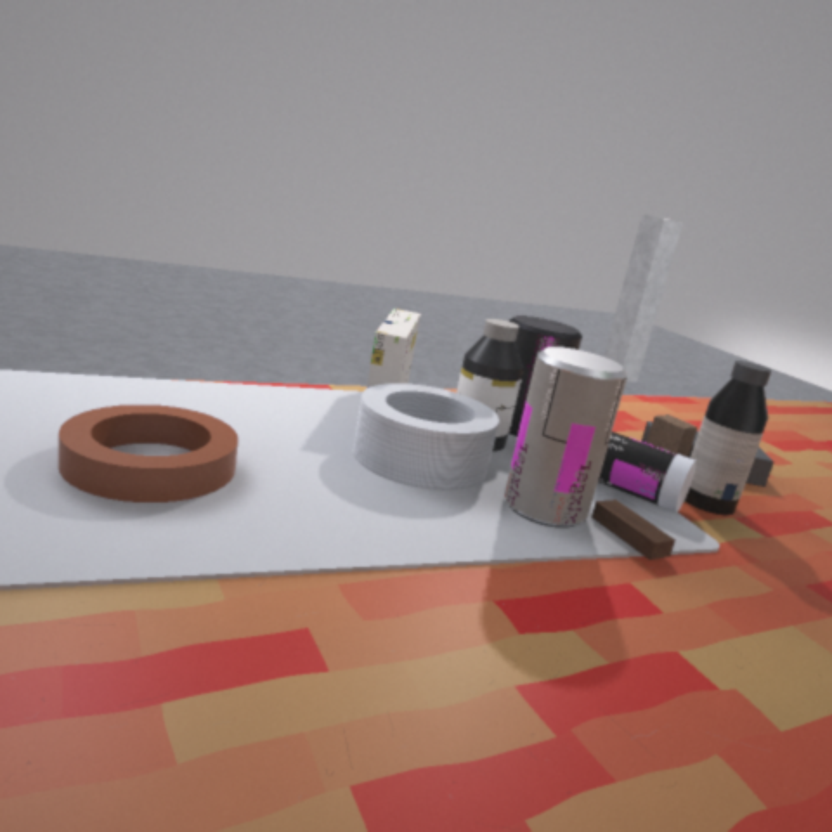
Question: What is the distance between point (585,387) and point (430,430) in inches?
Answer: 4.7 in.

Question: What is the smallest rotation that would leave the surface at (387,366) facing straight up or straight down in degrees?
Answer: 90°.

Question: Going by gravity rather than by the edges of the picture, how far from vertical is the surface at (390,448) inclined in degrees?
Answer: 0°.

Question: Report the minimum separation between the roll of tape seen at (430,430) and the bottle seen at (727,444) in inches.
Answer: 7.2 in.

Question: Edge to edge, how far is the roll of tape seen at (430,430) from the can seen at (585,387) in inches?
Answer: 1.0 in.

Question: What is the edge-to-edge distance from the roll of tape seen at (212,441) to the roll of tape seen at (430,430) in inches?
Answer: 3.8 in.

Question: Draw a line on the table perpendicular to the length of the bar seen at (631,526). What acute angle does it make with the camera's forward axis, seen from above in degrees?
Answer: 62°.

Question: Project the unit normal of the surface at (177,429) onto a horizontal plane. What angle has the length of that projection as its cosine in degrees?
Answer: 0°.

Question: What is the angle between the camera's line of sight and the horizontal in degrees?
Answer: 19°.

